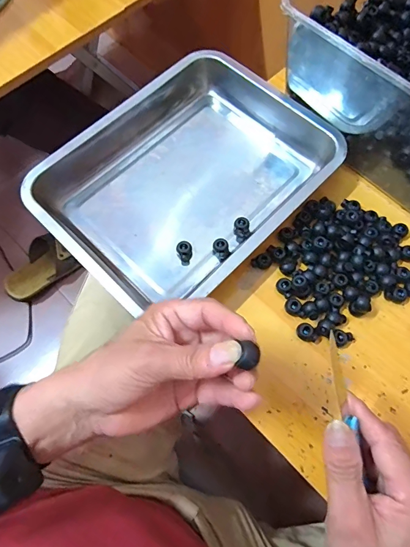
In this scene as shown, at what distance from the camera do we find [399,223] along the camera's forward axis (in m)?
0.42

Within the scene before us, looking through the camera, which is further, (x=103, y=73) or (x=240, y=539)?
(x=103, y=73)

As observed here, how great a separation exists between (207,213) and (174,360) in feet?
0.80

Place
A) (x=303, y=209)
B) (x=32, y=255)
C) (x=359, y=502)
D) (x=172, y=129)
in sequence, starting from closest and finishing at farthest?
(x=359, y=502) → (x=303, y=209) → (x=172, y=129) → (x=32, y=255)

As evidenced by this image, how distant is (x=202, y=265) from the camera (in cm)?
40.9

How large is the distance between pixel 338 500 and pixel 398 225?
30.4 cm

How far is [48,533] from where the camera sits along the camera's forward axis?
28.4 centimetres

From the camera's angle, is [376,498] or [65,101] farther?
[65,101]

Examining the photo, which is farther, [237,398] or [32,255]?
[32,255]

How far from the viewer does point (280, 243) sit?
41.3 cm

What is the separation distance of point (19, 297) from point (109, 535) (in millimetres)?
704

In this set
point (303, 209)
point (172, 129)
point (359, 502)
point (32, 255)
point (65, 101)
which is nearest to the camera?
point (359, 502)

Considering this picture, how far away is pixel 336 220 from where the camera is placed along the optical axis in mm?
418

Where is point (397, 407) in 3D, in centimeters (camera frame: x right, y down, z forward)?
(18.9, 13.1, 35.6)

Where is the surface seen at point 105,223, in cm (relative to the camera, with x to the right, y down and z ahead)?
(-12.0, -6.0, 43.7)

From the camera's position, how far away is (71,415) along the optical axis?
252mm

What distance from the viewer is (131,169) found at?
1.517ft

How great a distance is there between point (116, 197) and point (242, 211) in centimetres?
15.6

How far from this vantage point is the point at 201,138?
46.8cm

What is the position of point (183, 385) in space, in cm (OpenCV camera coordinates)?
(-1.6, 8.2, 26.7)

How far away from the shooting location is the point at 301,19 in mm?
363

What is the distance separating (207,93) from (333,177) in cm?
20.7

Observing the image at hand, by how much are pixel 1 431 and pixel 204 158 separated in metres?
0.35
